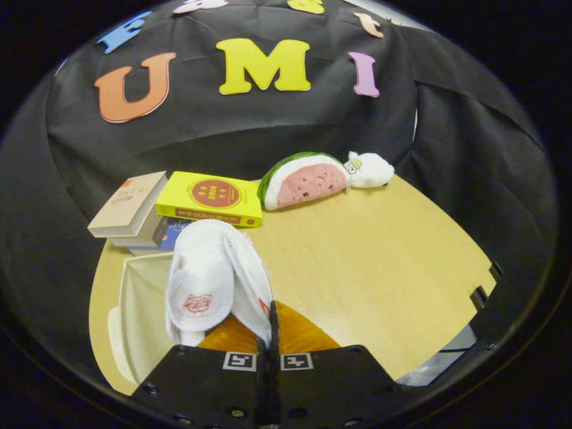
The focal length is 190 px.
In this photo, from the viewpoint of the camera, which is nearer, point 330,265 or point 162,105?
point 330,265

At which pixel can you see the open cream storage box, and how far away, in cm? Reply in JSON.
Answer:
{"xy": [140, 298], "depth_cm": 20.0}

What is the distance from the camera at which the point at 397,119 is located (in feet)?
2.738

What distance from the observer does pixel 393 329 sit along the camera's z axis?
261mm

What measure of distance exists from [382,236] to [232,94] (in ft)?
2.361

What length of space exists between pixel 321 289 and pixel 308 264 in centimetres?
7.5

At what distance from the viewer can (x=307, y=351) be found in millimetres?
71

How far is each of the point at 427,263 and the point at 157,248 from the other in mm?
692

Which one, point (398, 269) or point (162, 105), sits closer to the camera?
point (398, 269)

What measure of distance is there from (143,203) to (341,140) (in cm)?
84.3

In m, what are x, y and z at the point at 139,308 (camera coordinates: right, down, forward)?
(-0.215, 0.161, 0.187)

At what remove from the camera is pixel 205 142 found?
0.611 metres

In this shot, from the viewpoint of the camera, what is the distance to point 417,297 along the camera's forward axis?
31.3 cm

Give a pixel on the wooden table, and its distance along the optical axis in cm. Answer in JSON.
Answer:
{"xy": [376, 268], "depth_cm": 39.1}

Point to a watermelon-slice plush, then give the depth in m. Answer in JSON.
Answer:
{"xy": [304, 180], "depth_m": 0.518}

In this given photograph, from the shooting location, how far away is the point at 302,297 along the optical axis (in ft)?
1.106

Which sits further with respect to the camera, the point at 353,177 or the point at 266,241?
the point at 353,177

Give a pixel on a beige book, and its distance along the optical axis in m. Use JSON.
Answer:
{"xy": [129, 205], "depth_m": 0.382}

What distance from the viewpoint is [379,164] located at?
23.85 inches

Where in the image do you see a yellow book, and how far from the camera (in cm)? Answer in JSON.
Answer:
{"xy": [211, 198], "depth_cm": 46.7}

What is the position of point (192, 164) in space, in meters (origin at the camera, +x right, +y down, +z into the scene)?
(-0.351, -0.221, 0.642)

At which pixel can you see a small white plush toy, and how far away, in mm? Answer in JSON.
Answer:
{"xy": [370, 169], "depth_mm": 601}

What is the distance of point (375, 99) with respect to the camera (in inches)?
28.20
